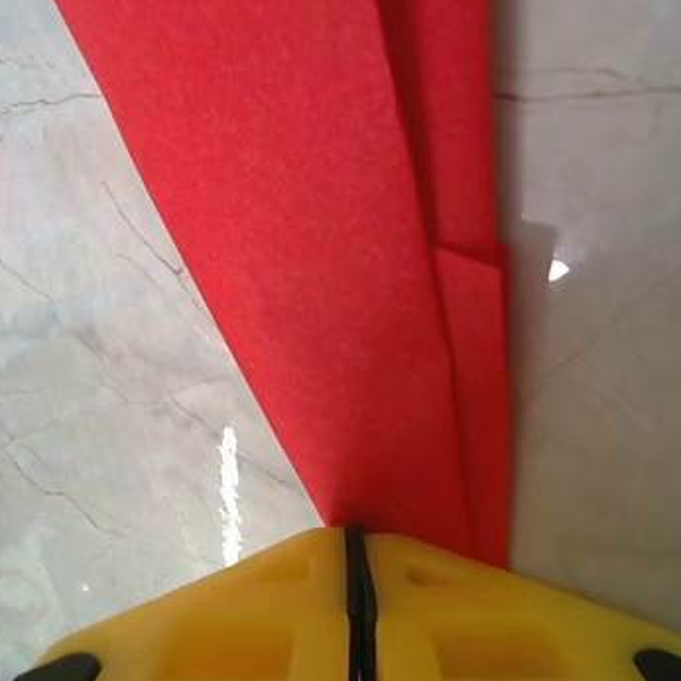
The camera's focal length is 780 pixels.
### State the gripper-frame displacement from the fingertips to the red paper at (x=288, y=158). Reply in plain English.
About 0.008 m to the left, 0.050 m up and 0.002 m forward.

